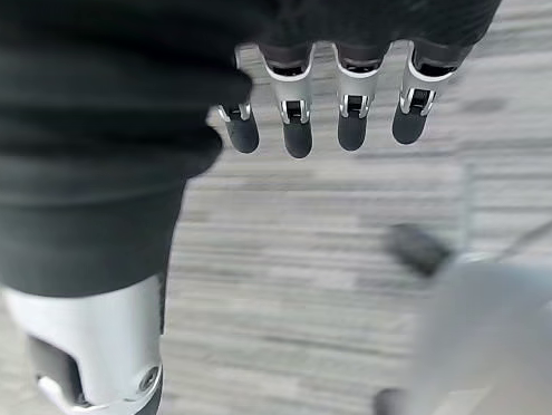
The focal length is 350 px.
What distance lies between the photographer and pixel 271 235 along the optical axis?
69.9cm

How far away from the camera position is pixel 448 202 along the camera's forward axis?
1.947 ft

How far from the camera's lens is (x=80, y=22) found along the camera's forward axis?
0.155 ft

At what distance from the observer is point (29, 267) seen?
0.06 m

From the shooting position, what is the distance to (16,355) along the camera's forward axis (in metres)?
0.90

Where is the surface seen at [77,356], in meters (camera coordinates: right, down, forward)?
(-0.039, 0.029, 0.069)

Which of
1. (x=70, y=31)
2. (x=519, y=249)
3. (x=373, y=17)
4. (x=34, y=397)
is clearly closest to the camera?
(x=70, y=31)

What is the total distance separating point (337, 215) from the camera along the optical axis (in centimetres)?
65.8

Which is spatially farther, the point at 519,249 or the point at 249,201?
the point at 249,201

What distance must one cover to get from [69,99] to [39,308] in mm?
38

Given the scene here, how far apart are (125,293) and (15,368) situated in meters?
1.11

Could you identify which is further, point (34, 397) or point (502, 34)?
point (34, 397)

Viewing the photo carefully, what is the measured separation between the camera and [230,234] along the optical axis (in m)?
0.73

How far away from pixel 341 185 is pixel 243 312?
31.6 centimetres

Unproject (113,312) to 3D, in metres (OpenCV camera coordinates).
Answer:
(-0.031, 0.020, 0.067)

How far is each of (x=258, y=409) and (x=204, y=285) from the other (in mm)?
265

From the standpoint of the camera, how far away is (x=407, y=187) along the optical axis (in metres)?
0.62

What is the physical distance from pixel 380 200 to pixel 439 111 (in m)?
0.18

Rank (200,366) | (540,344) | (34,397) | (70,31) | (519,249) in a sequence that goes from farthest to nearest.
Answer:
(34,397)
(200,366)
(519,249)
(540,344)
(70,31)

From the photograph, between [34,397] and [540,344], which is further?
[34,397]

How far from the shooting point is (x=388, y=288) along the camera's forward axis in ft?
2.00

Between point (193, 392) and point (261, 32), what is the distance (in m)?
0.78

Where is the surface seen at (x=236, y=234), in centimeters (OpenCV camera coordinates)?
(-8.1, 5.6, 72.5)
